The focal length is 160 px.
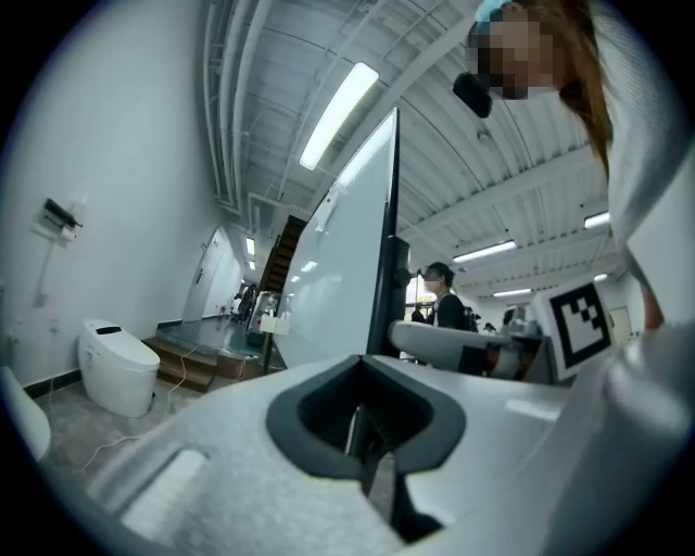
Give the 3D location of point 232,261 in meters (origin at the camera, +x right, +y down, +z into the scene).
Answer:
(-2.919, -0.343, 3.469)

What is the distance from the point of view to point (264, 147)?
5.147ft

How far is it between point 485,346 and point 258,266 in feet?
14.332

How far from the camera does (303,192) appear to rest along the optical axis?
231.6 centimetres

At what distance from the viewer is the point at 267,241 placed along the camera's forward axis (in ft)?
11.799

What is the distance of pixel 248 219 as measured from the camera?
2.923 meters

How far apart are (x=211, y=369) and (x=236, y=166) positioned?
2.357 metres

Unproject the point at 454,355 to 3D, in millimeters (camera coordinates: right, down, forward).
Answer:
(71, 56, 96)

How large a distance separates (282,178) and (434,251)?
3.032 metres

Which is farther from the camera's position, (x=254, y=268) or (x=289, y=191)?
(x=254, y=268)

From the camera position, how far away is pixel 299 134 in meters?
1.299

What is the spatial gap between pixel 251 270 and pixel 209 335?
198.8cm

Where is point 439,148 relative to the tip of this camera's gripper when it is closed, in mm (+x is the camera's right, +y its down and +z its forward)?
(877, -1354, 1197)

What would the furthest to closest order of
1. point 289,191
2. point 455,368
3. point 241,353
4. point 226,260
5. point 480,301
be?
point 480,301 → point 226,260 → point 289,191 → point 241,353 → point 455,368

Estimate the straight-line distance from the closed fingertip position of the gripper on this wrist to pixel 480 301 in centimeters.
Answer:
511.1

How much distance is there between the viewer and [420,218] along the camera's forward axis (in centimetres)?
243.1

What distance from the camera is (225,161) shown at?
1.455 meters

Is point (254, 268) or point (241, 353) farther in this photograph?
point (254, 268)

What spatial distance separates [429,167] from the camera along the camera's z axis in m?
1.564

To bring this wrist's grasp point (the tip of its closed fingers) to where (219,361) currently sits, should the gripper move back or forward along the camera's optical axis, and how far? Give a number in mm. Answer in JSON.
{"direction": "forward", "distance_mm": 1328}

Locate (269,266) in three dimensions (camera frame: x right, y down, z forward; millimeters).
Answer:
(-1655, -172, 3065)

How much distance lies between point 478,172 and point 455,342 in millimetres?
2234

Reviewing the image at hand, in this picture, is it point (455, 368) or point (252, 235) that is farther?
point (252, 235)

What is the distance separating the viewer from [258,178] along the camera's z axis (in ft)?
6.866

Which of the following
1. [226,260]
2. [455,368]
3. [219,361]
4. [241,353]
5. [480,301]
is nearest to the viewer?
[455,368]

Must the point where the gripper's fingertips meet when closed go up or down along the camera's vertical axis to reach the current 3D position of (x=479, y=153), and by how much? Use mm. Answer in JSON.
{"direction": "up", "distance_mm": 1305}

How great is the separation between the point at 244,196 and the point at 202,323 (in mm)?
2490
